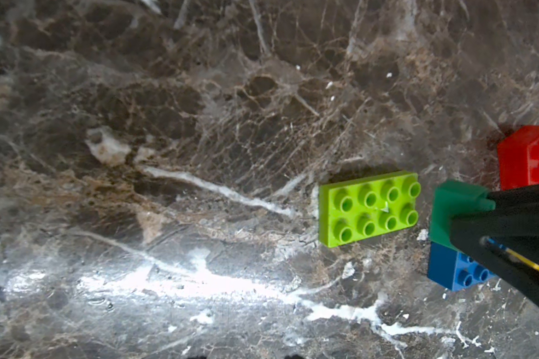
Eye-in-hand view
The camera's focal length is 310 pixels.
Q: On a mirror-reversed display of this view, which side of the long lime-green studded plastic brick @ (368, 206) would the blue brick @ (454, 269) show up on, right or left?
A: left
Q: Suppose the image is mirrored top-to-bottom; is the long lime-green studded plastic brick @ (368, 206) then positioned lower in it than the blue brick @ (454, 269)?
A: yes
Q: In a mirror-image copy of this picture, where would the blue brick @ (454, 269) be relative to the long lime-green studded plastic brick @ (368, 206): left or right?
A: left
